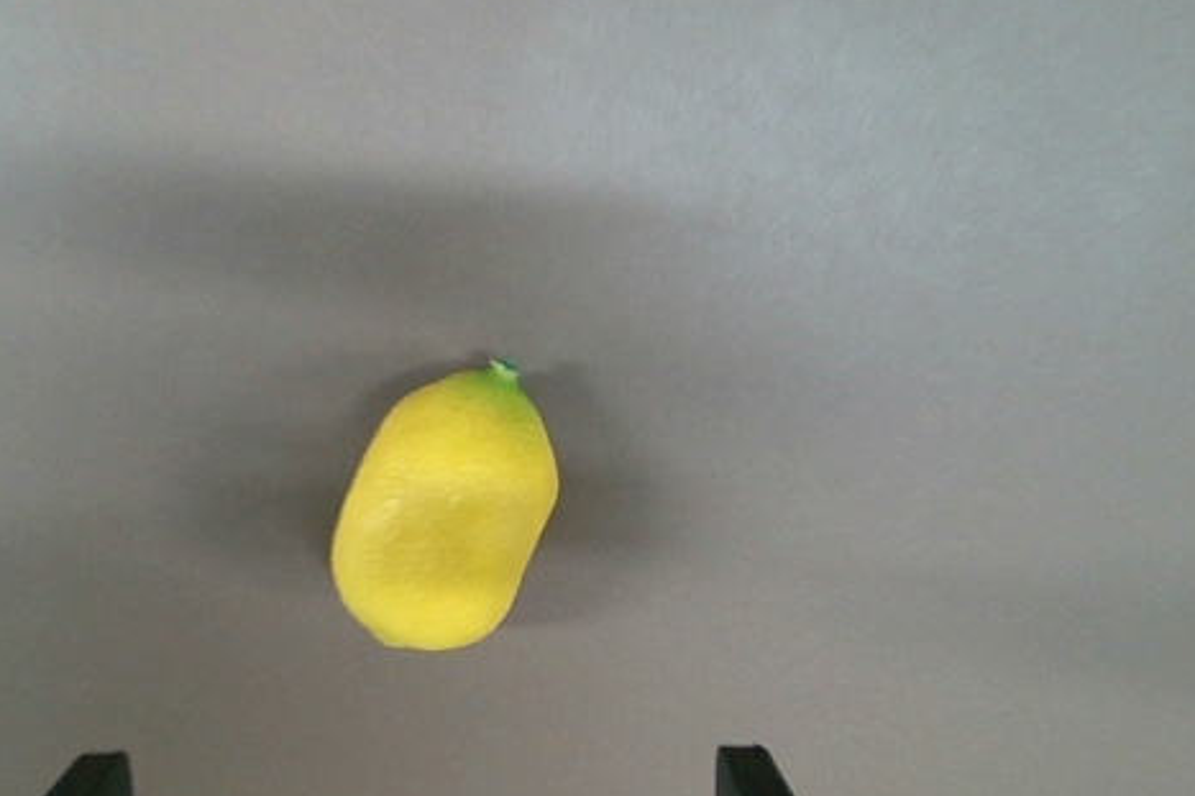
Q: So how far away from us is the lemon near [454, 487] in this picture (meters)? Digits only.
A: 0.275
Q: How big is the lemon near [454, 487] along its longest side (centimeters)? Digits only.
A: 9.2
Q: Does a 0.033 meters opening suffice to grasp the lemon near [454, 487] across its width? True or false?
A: false
